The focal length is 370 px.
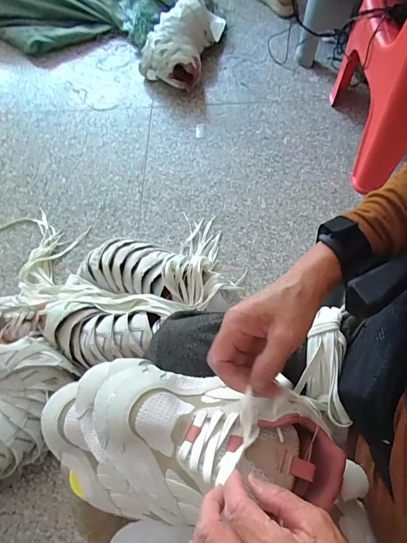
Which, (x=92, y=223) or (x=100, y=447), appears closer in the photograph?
(x=100, y=447)

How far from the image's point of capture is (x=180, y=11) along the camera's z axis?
1256mm

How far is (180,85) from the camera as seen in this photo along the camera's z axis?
49.48 inches

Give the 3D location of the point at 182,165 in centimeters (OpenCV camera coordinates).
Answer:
(-5.3, -30.6, 116.0)

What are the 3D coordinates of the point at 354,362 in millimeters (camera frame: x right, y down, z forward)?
(176, 106, 402)

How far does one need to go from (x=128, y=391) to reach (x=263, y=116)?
1057mm

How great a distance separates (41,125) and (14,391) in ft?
2.887

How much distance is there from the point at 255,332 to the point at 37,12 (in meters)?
1.569

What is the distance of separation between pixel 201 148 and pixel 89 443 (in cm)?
96.4

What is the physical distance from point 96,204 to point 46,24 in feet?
2.443

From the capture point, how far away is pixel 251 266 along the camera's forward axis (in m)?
0.983

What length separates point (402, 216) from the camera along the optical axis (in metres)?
0.313

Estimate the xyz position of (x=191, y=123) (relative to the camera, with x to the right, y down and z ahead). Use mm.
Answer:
(-27, -448, 1219)

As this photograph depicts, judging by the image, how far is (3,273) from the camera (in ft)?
3.546

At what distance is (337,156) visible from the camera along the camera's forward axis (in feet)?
3.578

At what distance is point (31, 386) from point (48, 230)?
1.656 feet

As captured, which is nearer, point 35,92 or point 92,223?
point 92,223

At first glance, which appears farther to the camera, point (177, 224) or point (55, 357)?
point (177, 224)

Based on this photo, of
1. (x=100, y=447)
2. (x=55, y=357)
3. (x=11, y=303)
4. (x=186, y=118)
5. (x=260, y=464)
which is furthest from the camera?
(x=186, y=118)

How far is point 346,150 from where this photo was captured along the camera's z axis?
3.586 ft

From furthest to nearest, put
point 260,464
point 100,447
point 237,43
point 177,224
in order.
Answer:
point 237,43, point 177,224, point 100,447, point 260,464

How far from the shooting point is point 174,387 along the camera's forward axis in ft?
1.257

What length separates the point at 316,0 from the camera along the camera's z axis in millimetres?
1125
